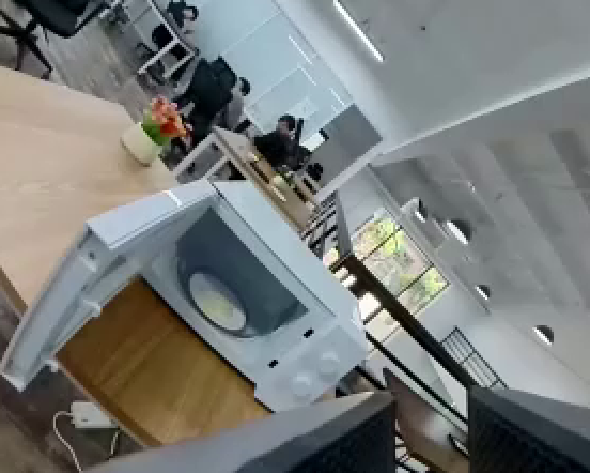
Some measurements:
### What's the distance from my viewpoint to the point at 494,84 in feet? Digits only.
11

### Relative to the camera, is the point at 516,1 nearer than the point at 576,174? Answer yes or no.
Yes

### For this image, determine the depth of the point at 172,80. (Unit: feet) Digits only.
17

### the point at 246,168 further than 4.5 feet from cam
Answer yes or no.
Yes

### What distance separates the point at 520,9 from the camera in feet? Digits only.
7

